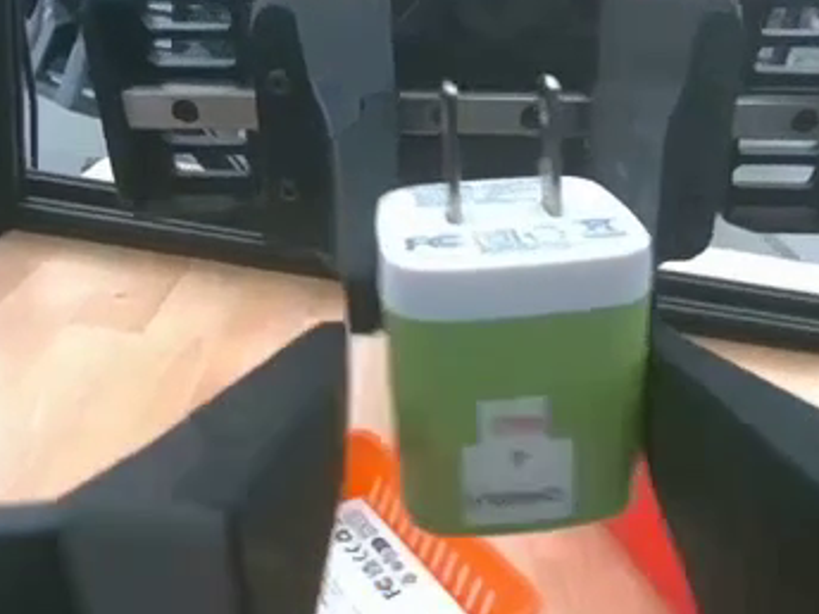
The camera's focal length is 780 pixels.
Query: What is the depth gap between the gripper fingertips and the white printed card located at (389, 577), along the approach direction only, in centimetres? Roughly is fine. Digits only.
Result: 14
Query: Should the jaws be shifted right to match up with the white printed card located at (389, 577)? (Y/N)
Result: N.
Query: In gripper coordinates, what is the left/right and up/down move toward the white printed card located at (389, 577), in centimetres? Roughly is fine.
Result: 3 left / 17 down
